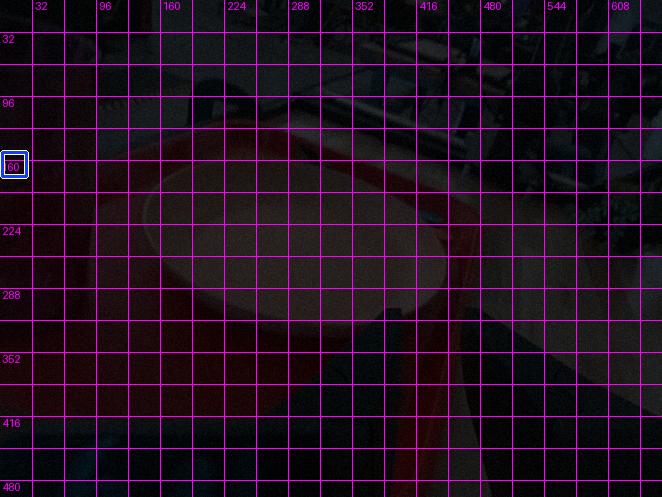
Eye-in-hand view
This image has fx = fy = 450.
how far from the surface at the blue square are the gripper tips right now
21.4 centimeters.
